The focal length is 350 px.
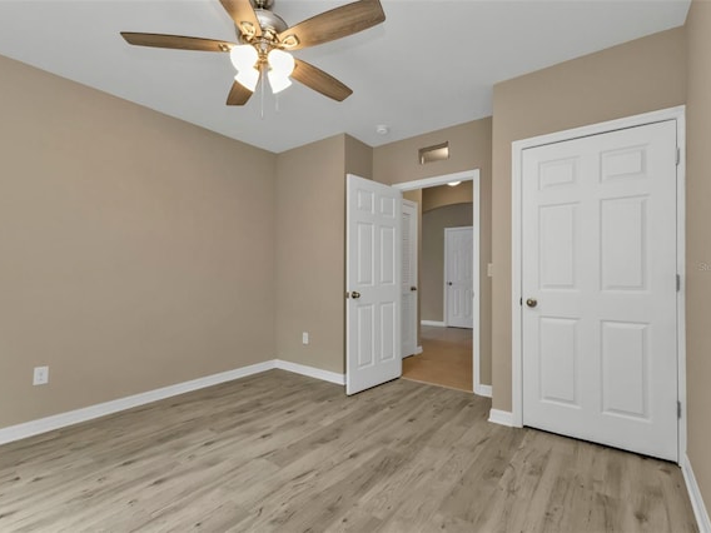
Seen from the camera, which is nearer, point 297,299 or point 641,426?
point 641,426

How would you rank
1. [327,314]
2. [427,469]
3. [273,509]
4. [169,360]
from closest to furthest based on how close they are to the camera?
[273,509] → [427,469] → [169,360] → [327,314]

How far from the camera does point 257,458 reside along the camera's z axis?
2.24 meters

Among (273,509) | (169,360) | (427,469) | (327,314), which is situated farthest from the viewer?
(327,314)

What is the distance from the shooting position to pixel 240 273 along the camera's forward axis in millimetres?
3993

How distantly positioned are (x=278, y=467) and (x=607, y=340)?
89.5 inches

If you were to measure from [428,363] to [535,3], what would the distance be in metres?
3.74

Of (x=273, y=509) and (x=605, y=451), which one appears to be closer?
(x=273, y=509)

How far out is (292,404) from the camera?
3.15 m

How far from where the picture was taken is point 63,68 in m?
2.52

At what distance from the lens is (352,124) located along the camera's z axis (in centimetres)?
359

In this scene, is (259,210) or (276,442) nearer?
(276,442)

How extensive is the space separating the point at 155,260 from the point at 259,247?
1218mm

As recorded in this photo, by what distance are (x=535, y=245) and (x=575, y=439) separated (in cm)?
137

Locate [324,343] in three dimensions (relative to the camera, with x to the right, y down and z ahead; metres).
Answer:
(-0.35, 0.85, 3.91)

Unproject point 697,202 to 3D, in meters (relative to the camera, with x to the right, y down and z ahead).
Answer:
(1.77, -0.33, 1.91)

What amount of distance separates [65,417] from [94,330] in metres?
0.66

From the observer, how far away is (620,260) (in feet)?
7.78

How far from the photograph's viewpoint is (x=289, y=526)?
1651 millimetres

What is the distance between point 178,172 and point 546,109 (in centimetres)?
322

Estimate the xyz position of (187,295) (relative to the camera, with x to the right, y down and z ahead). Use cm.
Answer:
(-168, 29, 347)

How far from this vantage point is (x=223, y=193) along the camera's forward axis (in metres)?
3.80

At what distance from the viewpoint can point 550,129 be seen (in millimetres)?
2621
